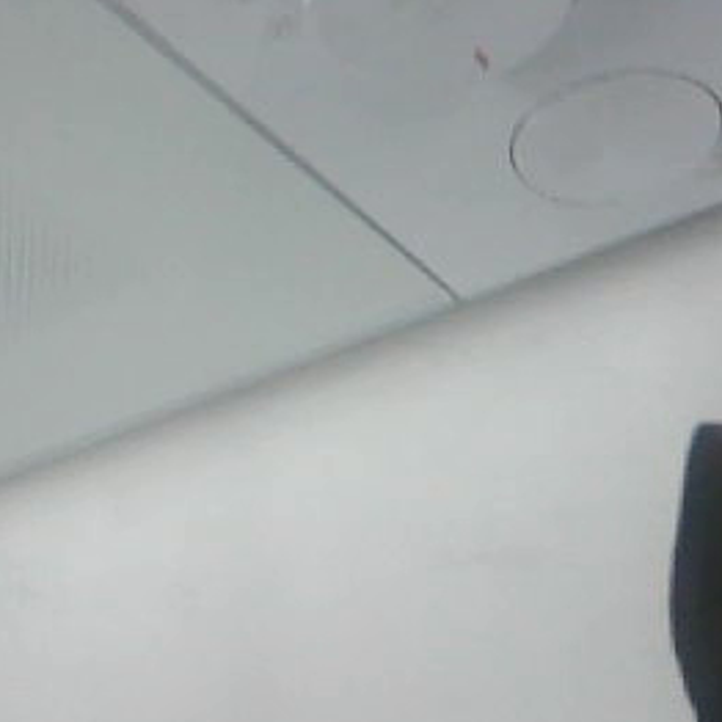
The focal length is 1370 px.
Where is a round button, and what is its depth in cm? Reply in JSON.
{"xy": [615, 139], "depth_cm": 23.0}
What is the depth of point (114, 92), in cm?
22.5
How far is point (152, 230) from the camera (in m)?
0.25
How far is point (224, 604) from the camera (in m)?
0.28
